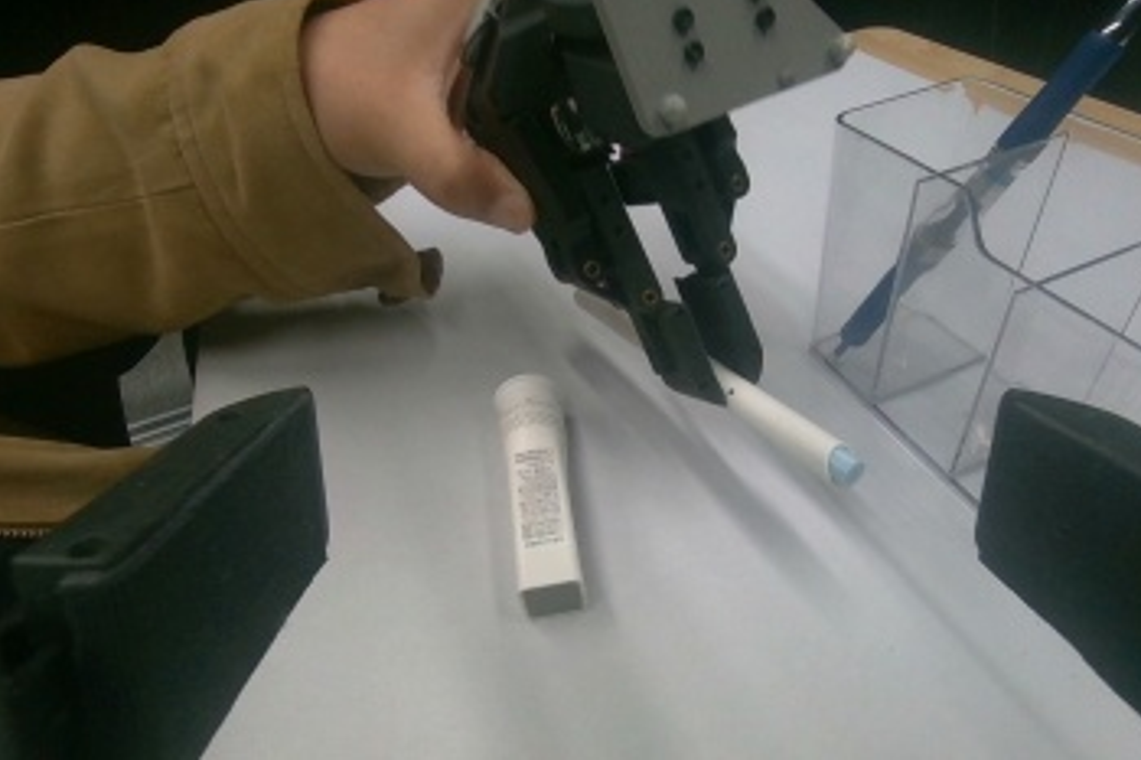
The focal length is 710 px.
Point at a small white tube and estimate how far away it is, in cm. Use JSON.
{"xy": [529, 399], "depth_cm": 26.2}
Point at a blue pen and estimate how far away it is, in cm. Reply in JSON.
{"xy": [1018, 148], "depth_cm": 22.0}
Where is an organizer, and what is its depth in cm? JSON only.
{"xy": [1113, 229], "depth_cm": 21.9}
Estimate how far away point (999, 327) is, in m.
0.200
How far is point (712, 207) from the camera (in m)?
0.229
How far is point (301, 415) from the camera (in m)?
0.084
